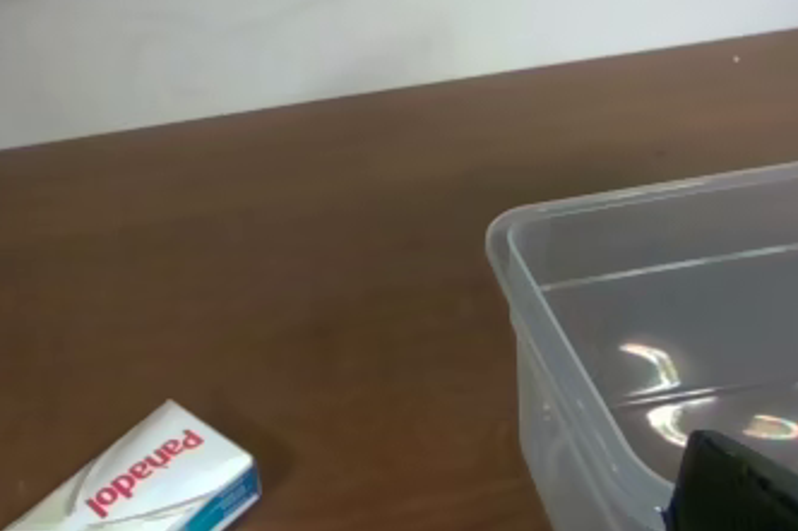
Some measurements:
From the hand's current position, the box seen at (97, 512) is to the left.
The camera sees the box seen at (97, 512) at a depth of 264 mm.
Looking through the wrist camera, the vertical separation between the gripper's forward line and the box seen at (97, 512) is 139 mm down.
